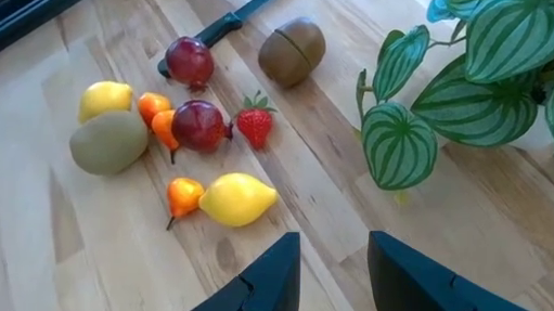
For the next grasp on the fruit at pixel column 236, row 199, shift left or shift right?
left
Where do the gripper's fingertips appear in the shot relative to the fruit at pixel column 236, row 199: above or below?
below
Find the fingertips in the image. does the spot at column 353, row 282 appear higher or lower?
lower
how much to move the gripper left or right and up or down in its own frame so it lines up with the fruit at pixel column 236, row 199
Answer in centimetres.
left: 6.6 cm and down: 5.3 cm
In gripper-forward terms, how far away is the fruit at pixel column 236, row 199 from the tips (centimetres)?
around 15.9 cm
